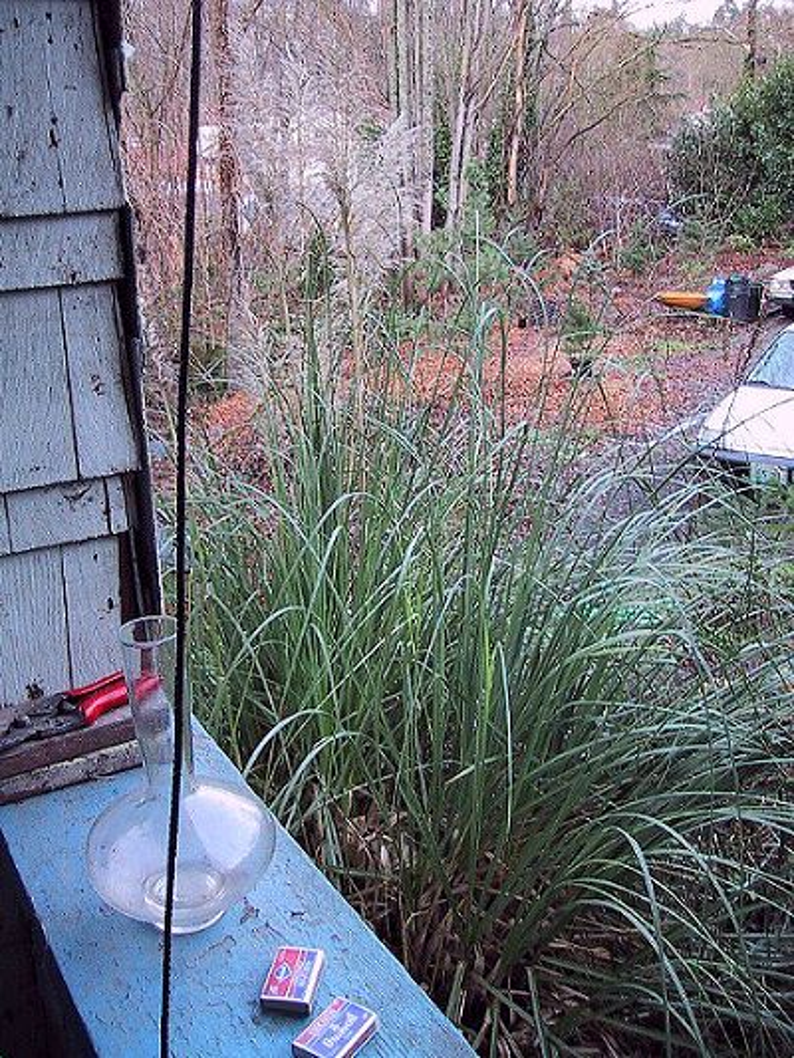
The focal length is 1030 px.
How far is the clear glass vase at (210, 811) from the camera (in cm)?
81.6
